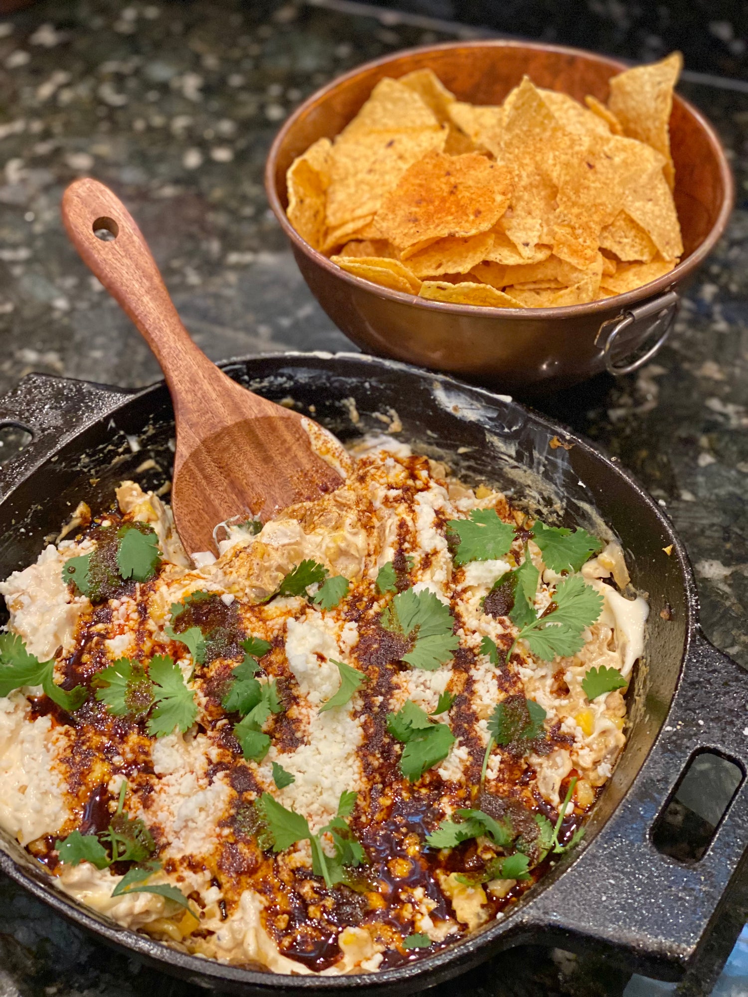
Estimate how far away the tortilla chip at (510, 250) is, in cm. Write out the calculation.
Edge pixels: (494, 234), (550, 254)
Real size ≈ 3.0 cm
Size in pixels = √((550 − 494)² + (254 − 234)²) = 59 px
Focal length ≈ 1050 px
Depth = focal length × real size / size in pixels = 1050 × 3.0 / 59 = 53.4 cm
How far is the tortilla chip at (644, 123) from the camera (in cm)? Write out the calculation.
Edge pixels: (679, 51), (670, 187)
Real size ≈ 7.5 cm
Size in pixels = √((679 − 670)² + (187 − 51)²) = 136 px
Depth = focal length × real size / size in pixels = 1050 × 7.5 / 136 = 57.9 cm
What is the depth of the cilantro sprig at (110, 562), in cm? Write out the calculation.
Edge pixels: (64, 580), (157, 539)
Real size ≈ 4.7 cm
Size in pixels = √((157 − 64)² + (580 − 539)²) = 102 px
Depth = focal length × real size / size in pixels = 1050 × 4.7 / 102 = 48.4 cm
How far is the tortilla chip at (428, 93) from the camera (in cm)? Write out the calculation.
Edge pixels: (404, 75), (448, 121)
Real size ≈ 3.7 cm
Size in pixels = √((448 − 404)² + (121 − 75)²) = 64 px
Depth = focal length × real size / size in pixels = 1050 × 3.7 / 64 = 60.7 cm
